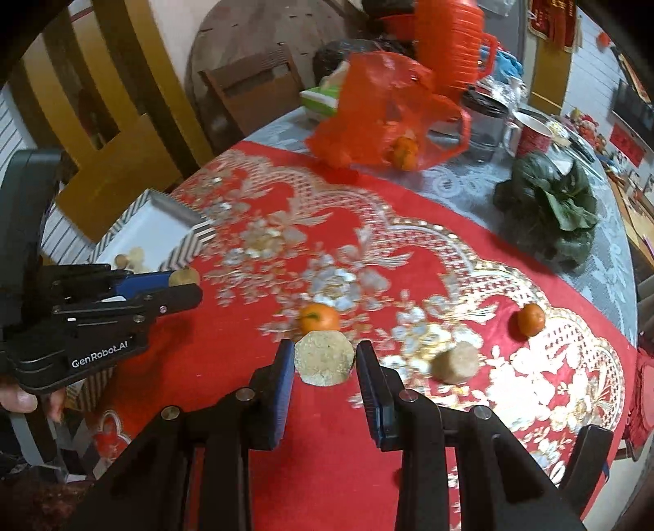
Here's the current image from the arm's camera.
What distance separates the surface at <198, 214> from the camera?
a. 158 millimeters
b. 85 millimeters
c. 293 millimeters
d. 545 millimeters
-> c
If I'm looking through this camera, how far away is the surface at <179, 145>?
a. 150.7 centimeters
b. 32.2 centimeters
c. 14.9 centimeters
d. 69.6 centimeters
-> d
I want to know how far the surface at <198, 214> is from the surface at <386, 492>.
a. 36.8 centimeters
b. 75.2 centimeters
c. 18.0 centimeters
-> a
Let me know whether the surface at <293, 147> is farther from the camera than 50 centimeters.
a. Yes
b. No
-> b
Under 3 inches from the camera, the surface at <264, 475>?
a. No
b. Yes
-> a
